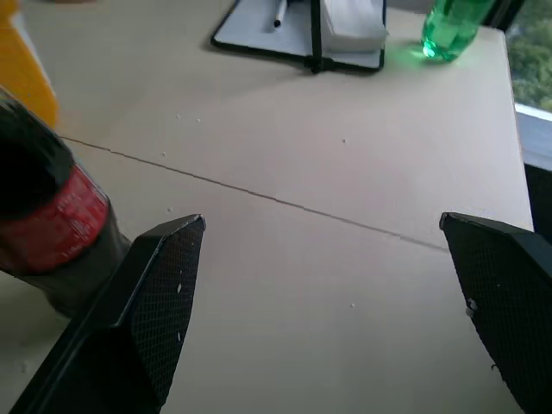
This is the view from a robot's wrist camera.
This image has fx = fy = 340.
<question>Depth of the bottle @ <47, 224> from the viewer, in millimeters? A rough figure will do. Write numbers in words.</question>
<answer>One hundred twenty-eight millimetres</answer>
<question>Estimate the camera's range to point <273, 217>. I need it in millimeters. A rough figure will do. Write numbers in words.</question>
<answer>Two hundred fifty-nine millimetres</answer>
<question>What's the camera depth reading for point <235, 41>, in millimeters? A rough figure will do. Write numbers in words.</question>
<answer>Four hundred two millimetres</answer>
